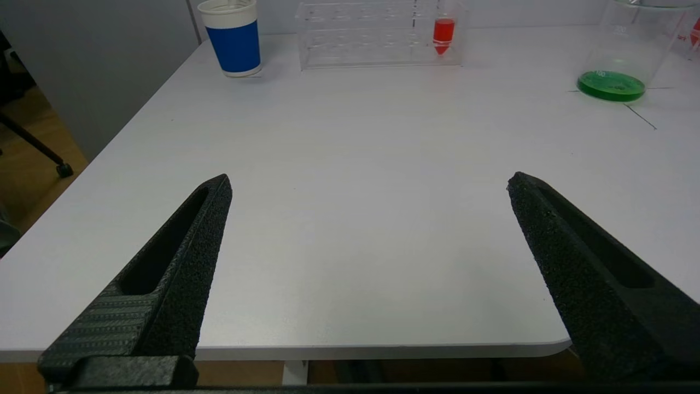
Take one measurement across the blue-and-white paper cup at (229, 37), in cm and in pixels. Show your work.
True size ~ 6.5 cm
Edge pixels: (210, 39), (258, 35)
Apparent size = sqrt((258 - 210)**2 + (39 - 35)**2) = 48 px
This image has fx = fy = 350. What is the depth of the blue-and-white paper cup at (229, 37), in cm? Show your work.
Distance = focal length * true size / apparent size = 350 * 6.5 / 48 = 47.4 cm
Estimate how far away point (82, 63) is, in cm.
81.5
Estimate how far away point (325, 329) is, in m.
0.219
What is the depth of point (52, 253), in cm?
27.8
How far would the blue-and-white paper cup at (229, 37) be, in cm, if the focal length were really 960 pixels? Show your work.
Distance = focal length * true size / apparent size = 960 * 6.5 / 48 = 130.0 cm
